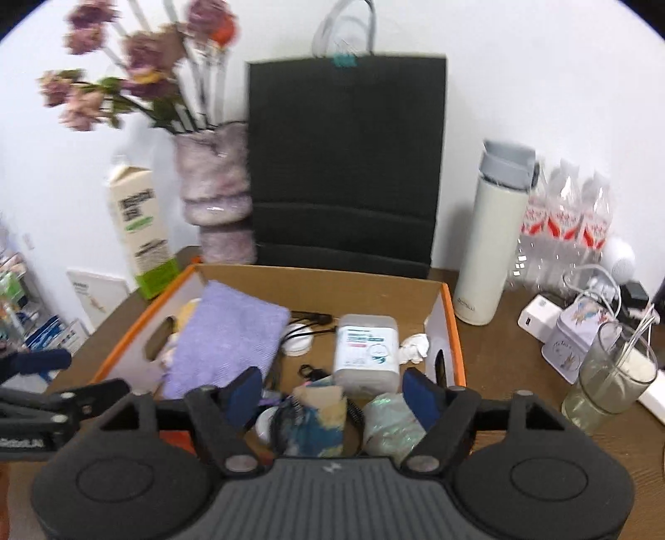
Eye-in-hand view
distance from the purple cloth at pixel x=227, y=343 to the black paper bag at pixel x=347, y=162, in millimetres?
approx 244 millimetres
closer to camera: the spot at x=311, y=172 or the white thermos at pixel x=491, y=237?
The white thermos at pixel x=491, y=237 is closest.
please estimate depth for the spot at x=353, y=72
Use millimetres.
I'd estimate 280 millimetres.
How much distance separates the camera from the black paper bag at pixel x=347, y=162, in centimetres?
It's 34.2 centimetres away.
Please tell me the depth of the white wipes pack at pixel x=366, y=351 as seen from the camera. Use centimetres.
That's 29.3 centimetres.
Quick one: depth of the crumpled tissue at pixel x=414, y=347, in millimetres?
I'd estimate 322 millimetres.
